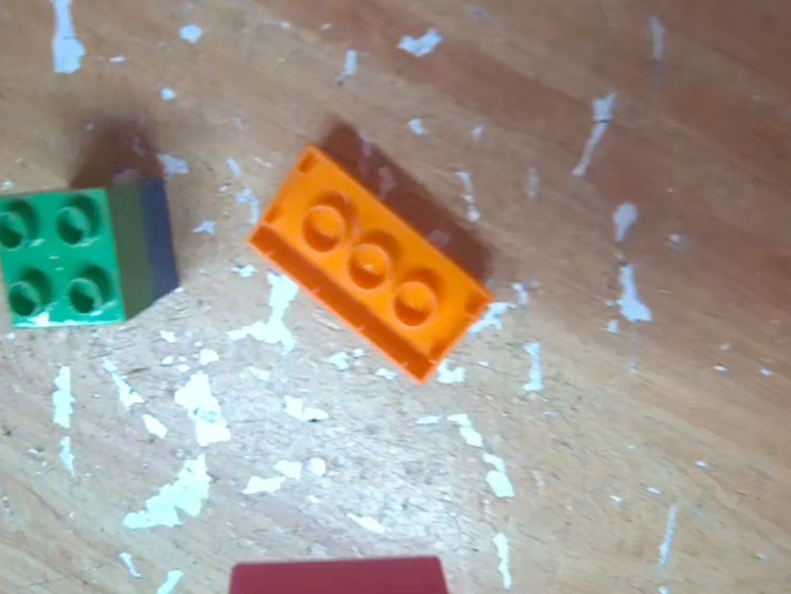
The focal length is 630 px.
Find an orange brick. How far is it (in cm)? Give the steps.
Pixel: (333, 236)
Edge pixels: (279, 191), (457, 341)
Apparent span = √((457 - 279)² + (341 - 191)²) = 233 px
Real span ≈ 6.5 cm
Distance from the camera = focal length · real span / apparent span = 630 · 6.5 / 233 = 17.6 cm
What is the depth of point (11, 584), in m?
0.233
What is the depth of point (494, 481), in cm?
20.1
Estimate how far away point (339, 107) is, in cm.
17.9
